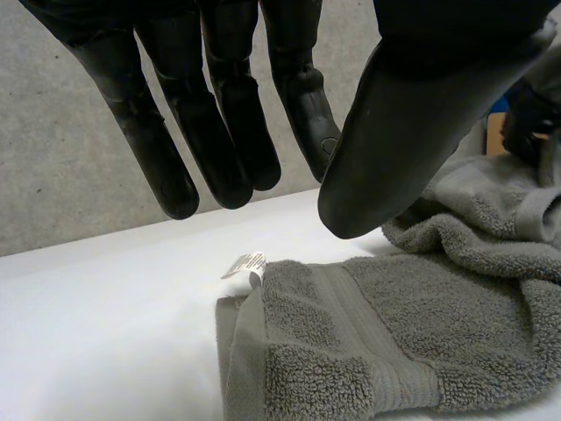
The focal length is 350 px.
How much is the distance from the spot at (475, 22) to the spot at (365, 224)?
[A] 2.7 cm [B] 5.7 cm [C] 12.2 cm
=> B
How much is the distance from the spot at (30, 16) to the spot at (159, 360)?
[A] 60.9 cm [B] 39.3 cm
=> A
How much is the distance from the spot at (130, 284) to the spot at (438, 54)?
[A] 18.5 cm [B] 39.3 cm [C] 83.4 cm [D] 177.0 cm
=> B
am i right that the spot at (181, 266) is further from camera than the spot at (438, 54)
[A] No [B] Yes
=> B
